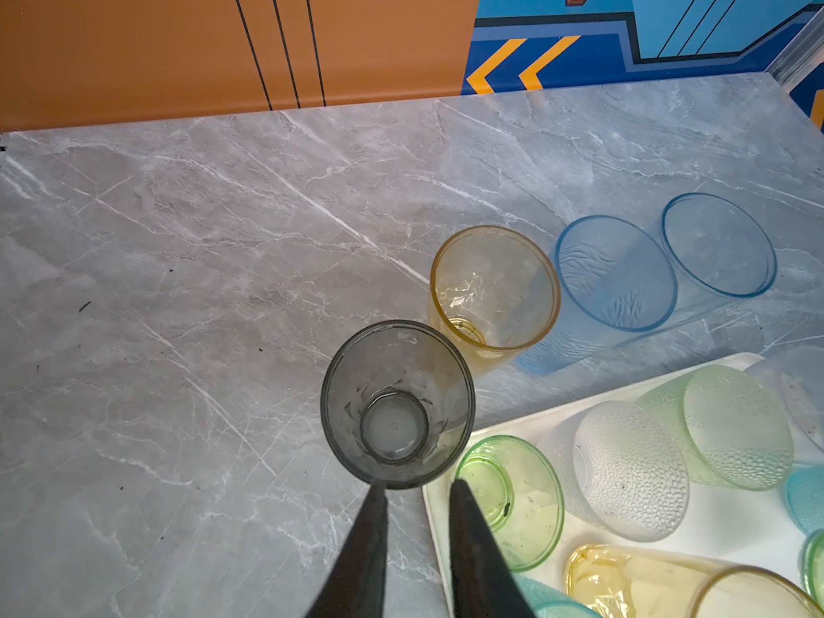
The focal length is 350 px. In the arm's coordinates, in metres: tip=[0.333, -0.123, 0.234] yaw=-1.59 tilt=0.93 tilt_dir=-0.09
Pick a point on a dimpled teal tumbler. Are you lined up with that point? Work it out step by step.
Dimpled teal tumbler: pixel (818, 498)
Going straight down, the gripper lands at: (400, 496)
Error right in the image ≈ 0.352 m
Error up in the image ≈ -0.006 m
Image right, in the arm's axes = (cos(yaw), sin(yaw)) = (cos(-1.59), sin(-1.59)) = (-0.019, -1.000)
Image up, in the arm's axes = (-sin(yaw), cos(yaw)) = (1.000, -0.019)
Move = error right × image right + error up × image up = 0.352 × (-0.019, -1.000) + (-0.006) × (1.000, -0.019) = (-0.013, -0.352) m
Target = tip + move = (0.333, -0.123) + (-0.013, -0.352) = (0.320, -0.475) m
Distance to move = √((-0.013)² + (-0.352)²) = 0.352 m
Lined up (within 0.02 m)? 0.352 ≥ 0.02, so no
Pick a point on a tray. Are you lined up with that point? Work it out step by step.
Tray: pixel (736, 526)
Going straight down, the gripper lands at: (400, 496)
Error right in the image ≈ 0.301 m
Error up in the image ≈ -0.027 m
Image right, in the arm's axes = (cos(yaw), sin(yaw)) = (cos(-1.59), sin(-1.59)) = (-0.019, -1.000)
Image up, in the arm's axes = (-sin(yaw), cos(yaw)) = (1.000, -0.019)
Move = error right × image right + error up × image up = 0.301 × (-0.019, -1.000) + (-0.027) × (1.000, -0.019) = (-0.033, -0.300) m
Target = tip + move = (0.333, -0.123) + (-0.033, -0.300) = (0.300, -0.423) m
Distance to move = √((-0.033)² + (-0.300)²) = 0.302 m
Lined up (within 0.02 m)? 0.302 ≥ 0.02, so no
